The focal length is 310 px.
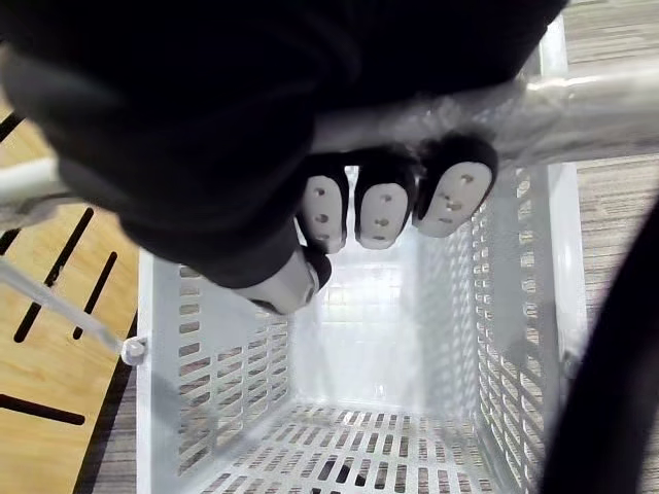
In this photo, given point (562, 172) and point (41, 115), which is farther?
point (562, 172)

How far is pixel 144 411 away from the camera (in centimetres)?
20.5

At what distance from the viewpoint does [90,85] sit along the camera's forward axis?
1.62 inches

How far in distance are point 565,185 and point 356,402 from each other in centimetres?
28.0

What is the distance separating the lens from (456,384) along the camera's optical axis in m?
0.311

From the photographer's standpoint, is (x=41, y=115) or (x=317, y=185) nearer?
(x=41, y=115)

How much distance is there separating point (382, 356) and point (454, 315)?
0.088 m

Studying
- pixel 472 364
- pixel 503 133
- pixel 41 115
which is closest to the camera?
pixel 41 115

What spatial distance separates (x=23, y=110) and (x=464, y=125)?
79 mm

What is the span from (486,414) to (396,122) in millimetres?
286

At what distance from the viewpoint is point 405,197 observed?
82mm

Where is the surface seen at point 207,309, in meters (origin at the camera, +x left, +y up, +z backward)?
(0.092, -0.041, -0.250)

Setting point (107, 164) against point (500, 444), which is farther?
point (500, 444)

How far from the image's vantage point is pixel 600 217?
0.567m

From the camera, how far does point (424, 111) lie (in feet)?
0.220

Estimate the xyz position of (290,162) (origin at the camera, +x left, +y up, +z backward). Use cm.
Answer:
(0.6, 1.8, -5.8)

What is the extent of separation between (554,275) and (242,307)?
0.236m

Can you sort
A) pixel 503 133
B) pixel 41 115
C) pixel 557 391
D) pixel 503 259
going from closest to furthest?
pixel 41 115, pixel 503 133, pixel 557 391, pixel 503 259

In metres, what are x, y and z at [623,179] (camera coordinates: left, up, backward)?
(-0.590, 0.155, -0.606)

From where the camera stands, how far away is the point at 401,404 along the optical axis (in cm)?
32.0

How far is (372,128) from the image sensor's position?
0.070m

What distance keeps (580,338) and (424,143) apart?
10.7 centimetres

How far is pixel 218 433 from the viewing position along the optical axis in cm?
25.7
